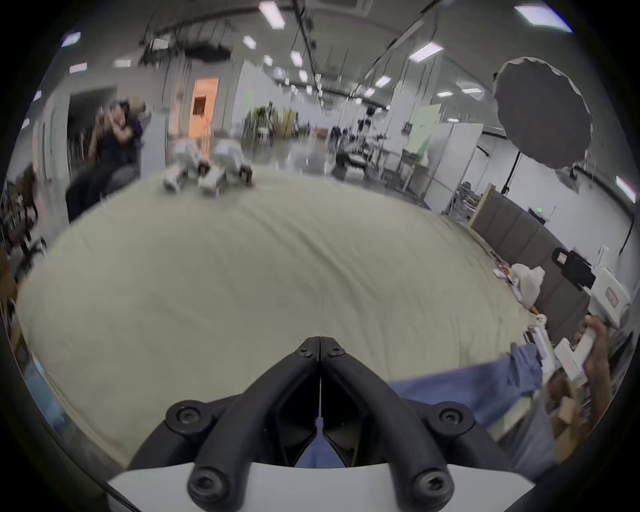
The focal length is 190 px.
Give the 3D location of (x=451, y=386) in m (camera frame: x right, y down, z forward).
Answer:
(0.217, 0.215, 0.214)

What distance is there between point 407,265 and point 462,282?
22.6 cm

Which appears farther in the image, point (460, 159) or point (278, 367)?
point (460, 159)

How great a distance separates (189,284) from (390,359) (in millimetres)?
347

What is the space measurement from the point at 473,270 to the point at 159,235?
101.4cm

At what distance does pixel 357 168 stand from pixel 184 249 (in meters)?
3.64

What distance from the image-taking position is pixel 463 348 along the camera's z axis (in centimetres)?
29.1

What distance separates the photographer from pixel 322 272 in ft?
1.23

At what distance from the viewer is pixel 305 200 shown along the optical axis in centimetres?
65.2

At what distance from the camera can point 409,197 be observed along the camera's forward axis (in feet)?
11.34

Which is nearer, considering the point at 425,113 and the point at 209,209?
the point at 209,209

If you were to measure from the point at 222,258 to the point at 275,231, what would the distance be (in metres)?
0.15

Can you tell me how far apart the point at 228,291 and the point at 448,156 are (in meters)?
3.74

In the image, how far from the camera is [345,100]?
4.92 m

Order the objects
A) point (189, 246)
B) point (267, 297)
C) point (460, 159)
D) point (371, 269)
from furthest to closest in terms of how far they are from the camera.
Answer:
1. point (460, 159)
2. point (371, 269)
3. point (189, 246)
4. point (267, 297)

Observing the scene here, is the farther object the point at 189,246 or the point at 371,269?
the point at 371,269

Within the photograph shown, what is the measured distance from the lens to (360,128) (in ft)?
10.85

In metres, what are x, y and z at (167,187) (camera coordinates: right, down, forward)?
(-0.548, -0.245, 0.500)

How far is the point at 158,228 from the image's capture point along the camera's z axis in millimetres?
351

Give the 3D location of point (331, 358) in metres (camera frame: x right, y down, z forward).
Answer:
(0.005, 0.050, 0.083)

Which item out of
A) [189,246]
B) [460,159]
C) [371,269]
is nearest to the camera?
[189,246]

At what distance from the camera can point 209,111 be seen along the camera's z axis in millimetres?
4464

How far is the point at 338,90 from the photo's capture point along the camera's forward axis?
15.629ft
